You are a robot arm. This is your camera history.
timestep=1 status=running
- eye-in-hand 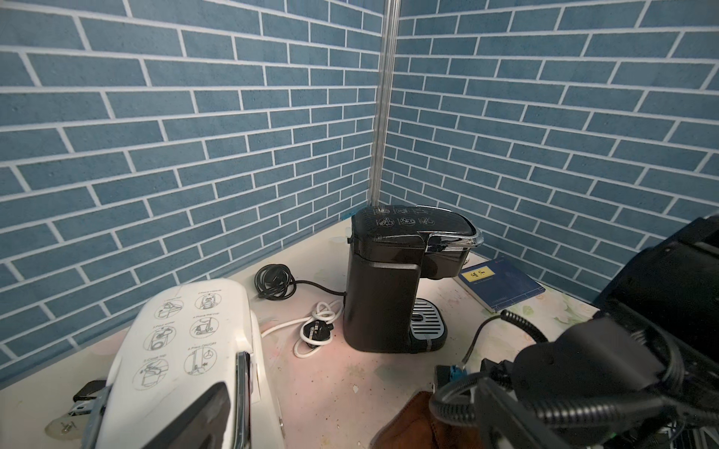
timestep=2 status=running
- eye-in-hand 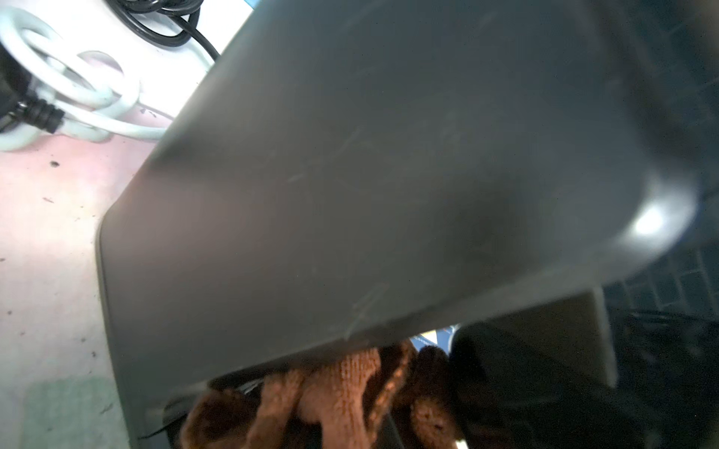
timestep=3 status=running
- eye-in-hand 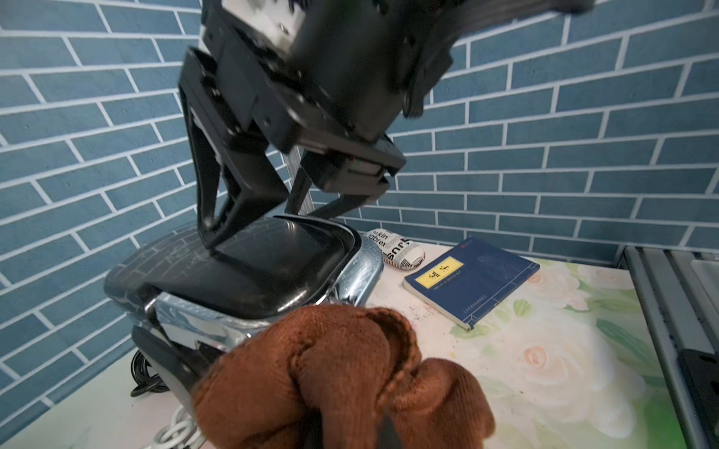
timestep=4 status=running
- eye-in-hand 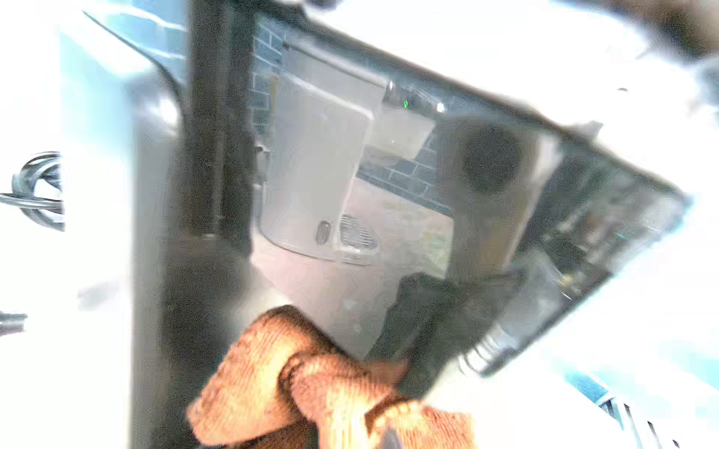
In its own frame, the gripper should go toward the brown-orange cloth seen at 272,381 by 2.2 centimeters to the left and 2.3 centimeters up.
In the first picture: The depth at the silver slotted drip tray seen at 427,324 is 49.7 centimeters.
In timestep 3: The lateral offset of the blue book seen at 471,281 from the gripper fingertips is 19.7 centimeters to the right.
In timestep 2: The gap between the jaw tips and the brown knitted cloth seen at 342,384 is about 3.9 centimeters.
